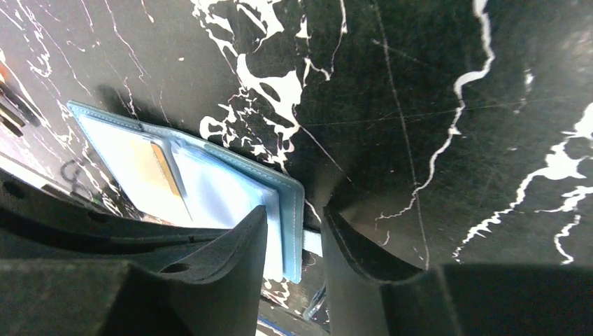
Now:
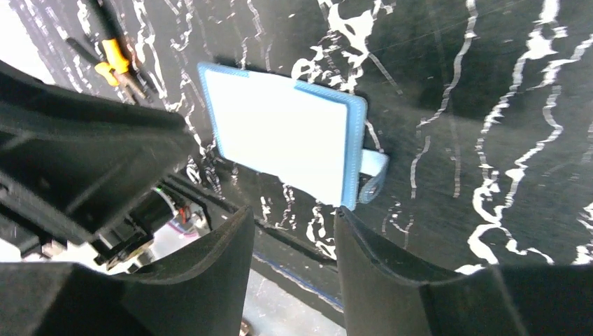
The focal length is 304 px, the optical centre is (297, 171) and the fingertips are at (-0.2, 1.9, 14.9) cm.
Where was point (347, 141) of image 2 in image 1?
[283, 224]
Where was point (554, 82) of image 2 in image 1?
[576, 211]
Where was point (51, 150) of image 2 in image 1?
out of view
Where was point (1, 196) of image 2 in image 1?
out of view
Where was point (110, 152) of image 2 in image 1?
out of view
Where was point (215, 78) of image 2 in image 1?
[94, 126]
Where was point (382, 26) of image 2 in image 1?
[316, 96]
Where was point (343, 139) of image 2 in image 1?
[278, 222]
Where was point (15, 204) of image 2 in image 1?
out of view
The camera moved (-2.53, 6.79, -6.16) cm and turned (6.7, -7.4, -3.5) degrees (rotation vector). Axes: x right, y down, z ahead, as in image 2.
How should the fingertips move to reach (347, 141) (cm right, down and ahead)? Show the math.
Same point in image 1: (283, 224)
Lens distortion: small
Corrected for the turn = (283, 224) rotated by (-6.7, 7.4, 3.5) degrees = (318, 262)
Shift in y = 262 - 141 = 121 px
Pixels from centre = 262 - 171 = 91 px
Depth = (focal length · move down - pixels from centre · move ahead) / shift = (304 · 6.79 - 91 · (-6.16)) / 121 = (2064.16 - (-560.56)) / 121 = 2624.72 / 121 = 21.7 cm
Right of the camera = (x - centre x) · depth / focal length = (347 - 297) · 21.7 / 304 = 3.6 cm
Down from the camera = (y - centre y) · depth / focal length = (141 - 171) · 21.7 / 304 = -2.1 cm
Offset = (right, down, depth) - fingertips = (3.6, -2.1, 21.7) - (-0.2, 1.9, 14.9) = (3.8, -4.0, 6.8) cm
Would the fingertips close on that exact spot? no
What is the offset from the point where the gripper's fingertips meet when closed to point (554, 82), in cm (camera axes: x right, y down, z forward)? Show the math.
Same point in image 1: (576, 211)
Lens distortion: small
Corrected for the turn = (576, 211) rotated by (-6.7, 7.4, 3.5) degrees = (664, 278)
Shift in y = 278 - 82 = 196 px
Pixels from centre = 278 - 171 = 107 px
Depth = (focal length · move down - pixels from centre · move ahead) / shift = (304 · 6.79 - 107 · (-6.16)) / 196 = (2064.16 - (-659.12)) / 196 = 2723.28 / 196 = 13.9 cm
Right of the camera ≈ 12.0 cm
Down from the camera ≈ -4.1 cm
Offset = (right, down, depth) - fingertips = (12.0, -4.1, 13.9) - (-0.2, 1.9, 14.9) = (12.2, -6.0, -1.0) cm
Would the fingertips close on that exact spot? no
